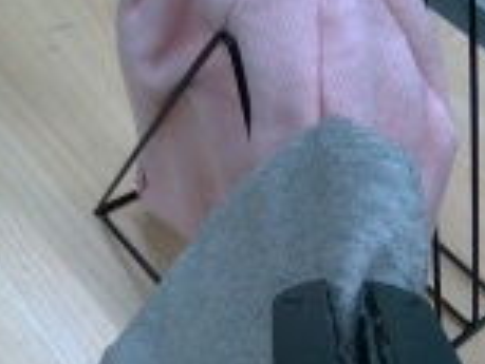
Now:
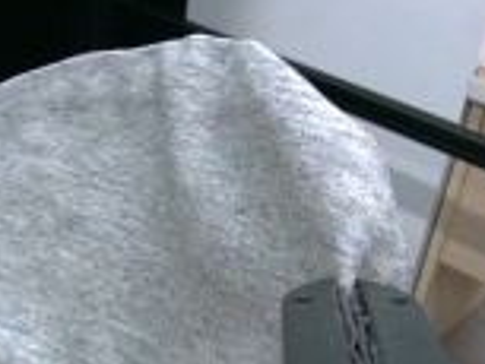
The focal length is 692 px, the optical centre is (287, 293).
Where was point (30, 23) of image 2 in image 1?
out of view
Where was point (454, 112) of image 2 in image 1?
out of view
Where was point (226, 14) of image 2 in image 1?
out of view
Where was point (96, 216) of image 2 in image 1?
out of view
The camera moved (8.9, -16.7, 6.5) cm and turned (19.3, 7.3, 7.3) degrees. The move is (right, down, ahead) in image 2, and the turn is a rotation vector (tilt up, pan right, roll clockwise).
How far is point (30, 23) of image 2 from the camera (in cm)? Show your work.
Same point in image 1: out of view, so can't triangulate
Estimated depth ~ 136.5 cm
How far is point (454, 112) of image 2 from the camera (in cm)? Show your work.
Same point in image 1: out of view, so can't triangulate
Estimated depth ~ 128.9 cm
